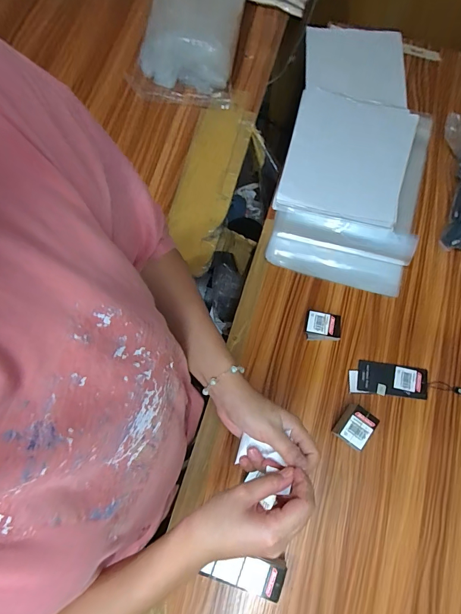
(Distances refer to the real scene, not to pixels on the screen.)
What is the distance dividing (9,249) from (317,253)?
51.6cm

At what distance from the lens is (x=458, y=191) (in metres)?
0.605

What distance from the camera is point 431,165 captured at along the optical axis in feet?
2.243

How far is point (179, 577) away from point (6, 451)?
196 mm

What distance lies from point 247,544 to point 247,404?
12.8 centimetres

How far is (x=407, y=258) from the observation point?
1.834 feet

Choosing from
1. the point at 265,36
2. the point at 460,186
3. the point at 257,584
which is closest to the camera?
the point at 257,584

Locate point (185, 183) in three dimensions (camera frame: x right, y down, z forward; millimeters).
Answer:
(-82, -232, 716)

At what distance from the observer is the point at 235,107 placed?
0.734m

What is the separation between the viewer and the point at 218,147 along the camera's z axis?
2.370ft

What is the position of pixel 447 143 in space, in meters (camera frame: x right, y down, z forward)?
(0.410, -0.303, 0.659)

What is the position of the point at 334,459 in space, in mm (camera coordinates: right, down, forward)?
(153, 226, 484)

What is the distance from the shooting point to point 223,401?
371 mm

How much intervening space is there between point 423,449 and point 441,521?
0.105 meters

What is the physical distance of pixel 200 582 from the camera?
0.446 meters

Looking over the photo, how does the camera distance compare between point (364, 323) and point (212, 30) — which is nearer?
point (364, 323)

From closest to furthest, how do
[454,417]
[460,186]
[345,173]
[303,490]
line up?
1. [303,490]
2. [454,417]
3. [460,186]
4. [345,173]

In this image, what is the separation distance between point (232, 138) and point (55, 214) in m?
0.581

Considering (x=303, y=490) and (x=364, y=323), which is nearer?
(x=303, y=490)

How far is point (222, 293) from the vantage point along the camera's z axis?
0.799 meters

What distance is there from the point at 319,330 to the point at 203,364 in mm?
225

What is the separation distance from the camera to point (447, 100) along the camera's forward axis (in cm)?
81.3

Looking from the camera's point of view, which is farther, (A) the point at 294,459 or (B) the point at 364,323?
(B) the point at 364,323
